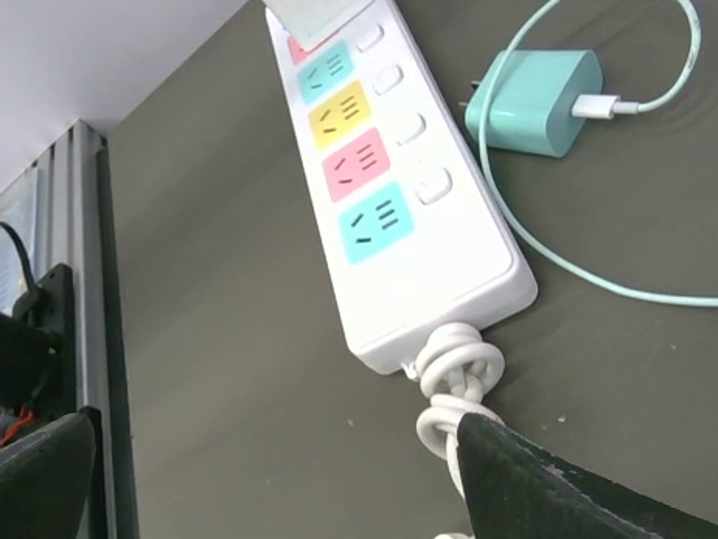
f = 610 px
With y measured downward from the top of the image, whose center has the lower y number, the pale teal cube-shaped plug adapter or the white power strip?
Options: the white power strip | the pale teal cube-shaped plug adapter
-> the pale teal cube-shaped plug adapter
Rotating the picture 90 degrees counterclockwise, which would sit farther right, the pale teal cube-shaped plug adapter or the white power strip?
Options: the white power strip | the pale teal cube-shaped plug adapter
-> the white power strip
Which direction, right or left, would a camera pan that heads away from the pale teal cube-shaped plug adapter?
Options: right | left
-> left
